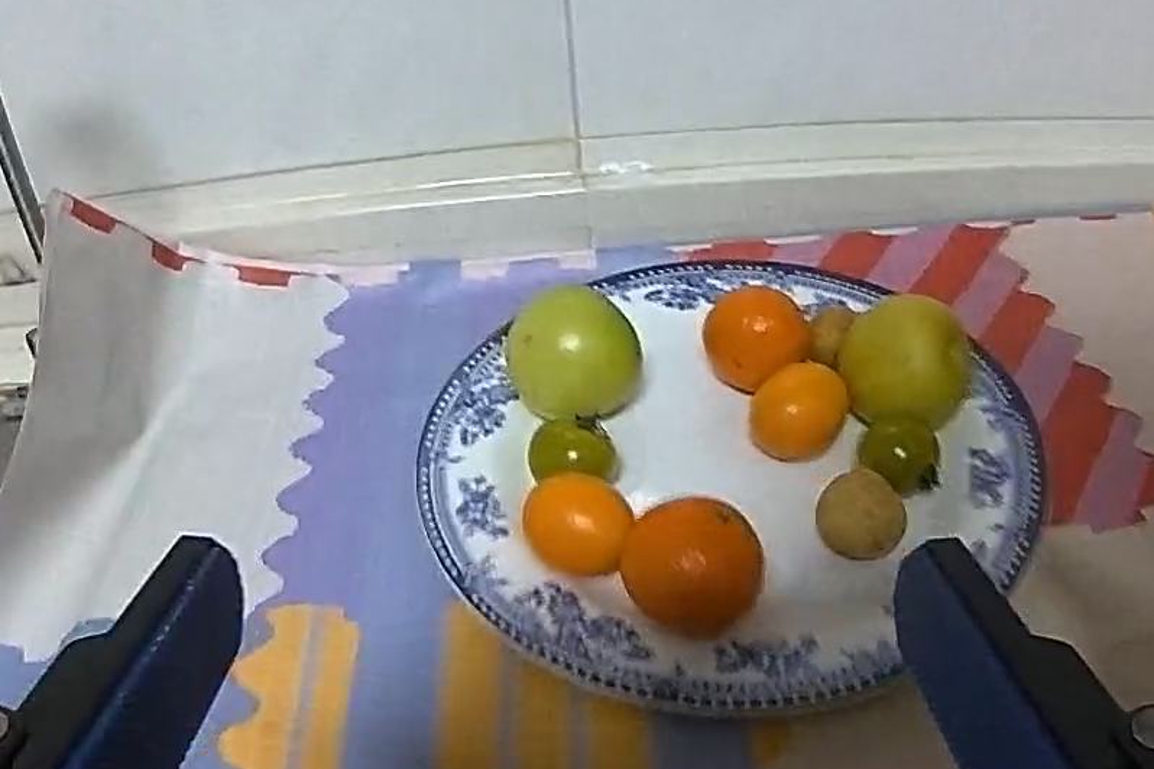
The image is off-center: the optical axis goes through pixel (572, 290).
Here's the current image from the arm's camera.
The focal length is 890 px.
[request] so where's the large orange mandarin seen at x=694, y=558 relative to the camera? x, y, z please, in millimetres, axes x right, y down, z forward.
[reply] (34, 69, 232)
